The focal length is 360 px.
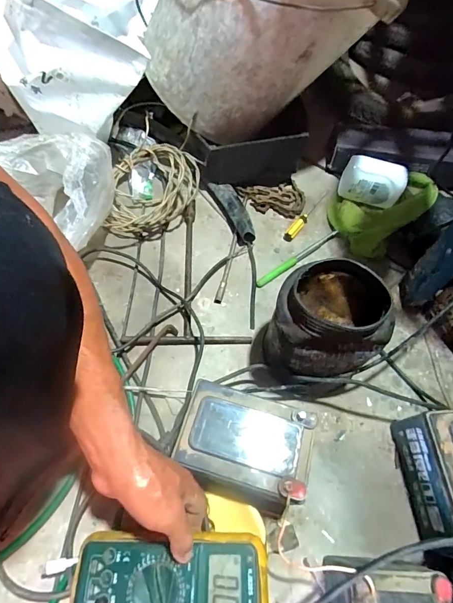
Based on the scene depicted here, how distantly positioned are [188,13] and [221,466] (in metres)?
0.622

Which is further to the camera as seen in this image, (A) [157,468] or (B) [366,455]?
(B) [366,455]

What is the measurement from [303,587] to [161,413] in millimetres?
268

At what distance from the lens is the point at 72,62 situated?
53.7cm

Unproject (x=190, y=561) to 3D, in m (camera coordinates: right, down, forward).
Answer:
(-0.035, 0.256, 0.354)

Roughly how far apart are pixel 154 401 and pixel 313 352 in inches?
9.34

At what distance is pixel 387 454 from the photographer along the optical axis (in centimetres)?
50.0

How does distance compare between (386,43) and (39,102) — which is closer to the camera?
(39,102)

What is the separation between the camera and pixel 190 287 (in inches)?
23.42

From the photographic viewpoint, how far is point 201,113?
2.118 ft

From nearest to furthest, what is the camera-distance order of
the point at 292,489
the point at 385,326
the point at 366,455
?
1. the point at 292,489
2. the point at 385,326
3. the point at 366,455

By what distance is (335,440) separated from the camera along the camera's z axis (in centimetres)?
50.2

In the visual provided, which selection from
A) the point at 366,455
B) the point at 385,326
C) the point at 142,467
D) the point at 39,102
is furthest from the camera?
the point at 39,102

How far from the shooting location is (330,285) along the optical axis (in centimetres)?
48.0

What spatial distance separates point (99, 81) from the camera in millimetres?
566

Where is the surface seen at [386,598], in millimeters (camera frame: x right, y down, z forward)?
(153, 284, 345)

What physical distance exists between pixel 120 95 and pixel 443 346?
680mm

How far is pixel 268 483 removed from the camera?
1.273 feet

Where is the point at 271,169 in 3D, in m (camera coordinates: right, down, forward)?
(0.091, -0.267, 0.724)

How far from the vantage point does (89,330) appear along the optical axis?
0.338 metres

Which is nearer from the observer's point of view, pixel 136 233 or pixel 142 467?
pixel 142 467

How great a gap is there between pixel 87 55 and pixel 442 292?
0.666 meters
